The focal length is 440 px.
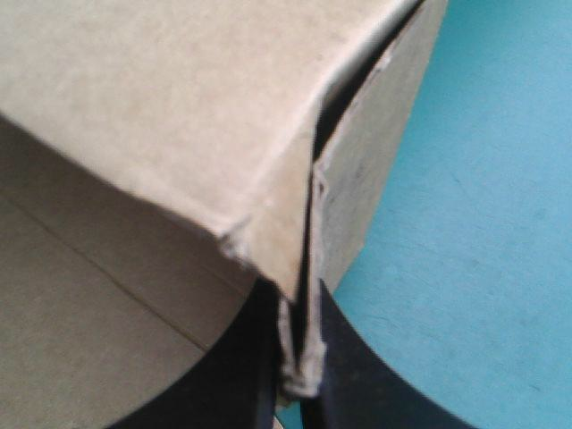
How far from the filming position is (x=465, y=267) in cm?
24.3

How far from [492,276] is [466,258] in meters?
0.016

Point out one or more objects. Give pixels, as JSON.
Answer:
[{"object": "box", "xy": [179, 116]}]

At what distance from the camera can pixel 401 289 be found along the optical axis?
0.791 ft

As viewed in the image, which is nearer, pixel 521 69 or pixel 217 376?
pixel 217 376

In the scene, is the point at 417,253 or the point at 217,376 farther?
the point at 417,253

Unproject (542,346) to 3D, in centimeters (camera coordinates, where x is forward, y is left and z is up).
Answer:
(22.4, -12.9, -7.7)

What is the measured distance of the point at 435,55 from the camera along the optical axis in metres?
0.303

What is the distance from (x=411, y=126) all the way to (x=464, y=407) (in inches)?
6.33

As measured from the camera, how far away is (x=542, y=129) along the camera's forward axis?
272 mm

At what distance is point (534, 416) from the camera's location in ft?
0.695

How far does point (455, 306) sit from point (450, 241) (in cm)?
3.6

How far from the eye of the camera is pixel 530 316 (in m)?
0.230

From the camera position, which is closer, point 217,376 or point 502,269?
point 217,376

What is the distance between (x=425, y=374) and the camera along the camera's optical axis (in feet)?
0.730

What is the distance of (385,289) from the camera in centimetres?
24.2

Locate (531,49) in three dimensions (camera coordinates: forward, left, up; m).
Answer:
(0.297, -0.164, 0.096)

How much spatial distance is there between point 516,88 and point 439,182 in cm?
8.6
